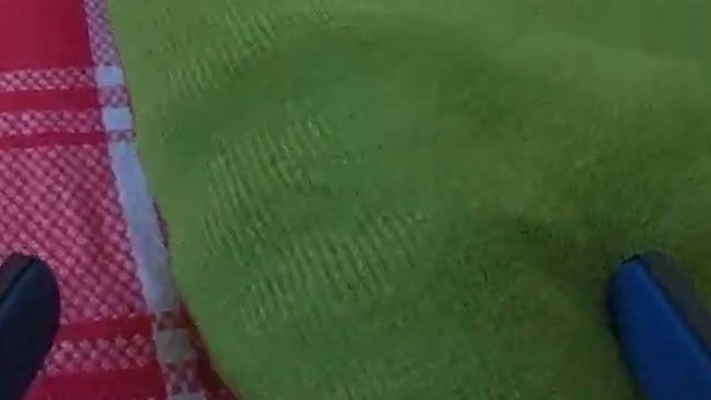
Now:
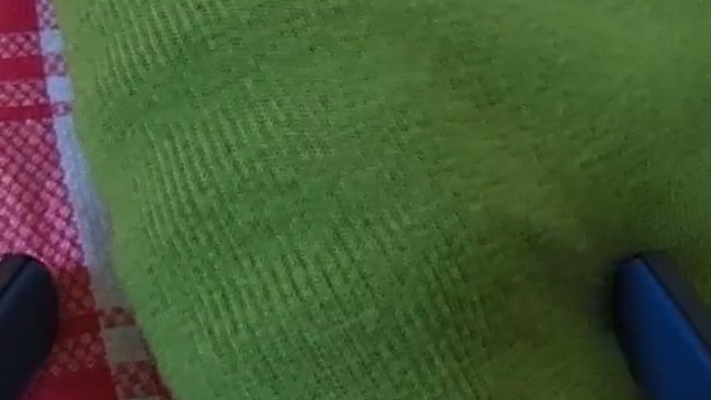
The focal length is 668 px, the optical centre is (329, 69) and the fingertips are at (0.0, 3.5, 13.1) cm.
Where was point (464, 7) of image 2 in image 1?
[472, 38]
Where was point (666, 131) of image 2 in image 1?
[659, 146]
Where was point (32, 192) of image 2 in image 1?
[89, 208]
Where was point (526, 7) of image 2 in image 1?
[528, 38]
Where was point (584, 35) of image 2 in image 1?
[581, 61]
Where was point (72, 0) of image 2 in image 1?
[135, 43]
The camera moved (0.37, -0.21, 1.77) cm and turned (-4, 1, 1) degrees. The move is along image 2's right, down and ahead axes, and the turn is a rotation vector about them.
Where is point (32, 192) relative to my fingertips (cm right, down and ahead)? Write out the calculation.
In image 1: (89, 208)
Lens distortion: too large to triangulate
Estimated depth ≈ 11.9 cm
Right of the camera ≈ -5.8 cm
Down from the camera ≈ 2.4 cm
Offset = (right, down, depth) − fingertips = (-5.8, 2.4, 11.9) − (0.0, 3.5, 13.1) = (-5.8, -1.1, -1.2) cm
Between the fingers? no
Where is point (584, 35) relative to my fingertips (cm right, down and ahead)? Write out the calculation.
In image 1: (581, 61)
Lens distortion: too large to triangulate
Estimated depth ≈ 12.3 cm
Right of the camera ≈ 4.9 cm
Down from the camera ≈ -0.7 cm
Offset = (right, down, depth) − fingertips = (4.9, -0.7, 12.3) − (0.0, 3.5, 13.1) = (4.9, -4.2, -0.8) cm
Between the fingers? no
